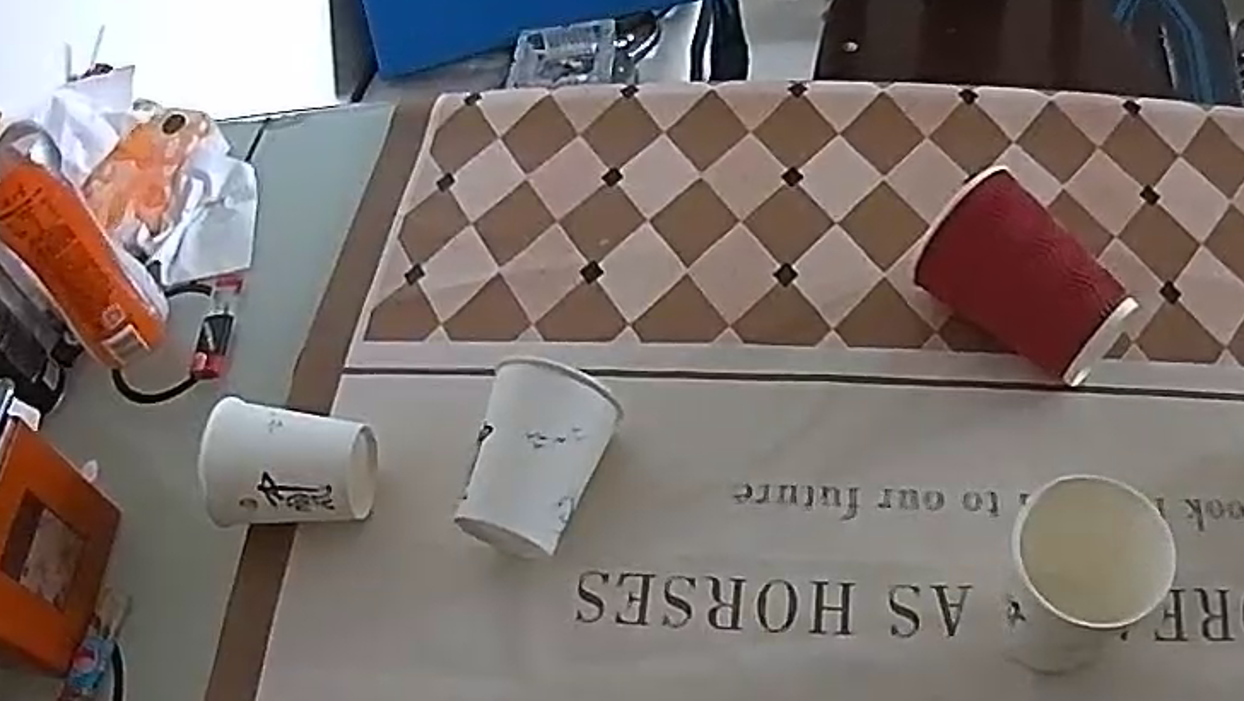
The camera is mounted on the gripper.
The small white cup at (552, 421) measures 61 mm across.
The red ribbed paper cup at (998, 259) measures 74 mm across.
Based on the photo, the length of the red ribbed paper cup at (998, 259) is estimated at 116 mm.
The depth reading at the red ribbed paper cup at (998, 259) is 556 mm.
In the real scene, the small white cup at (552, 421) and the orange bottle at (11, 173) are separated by 365 mm, point to point.
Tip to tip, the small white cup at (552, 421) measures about 100 mm.
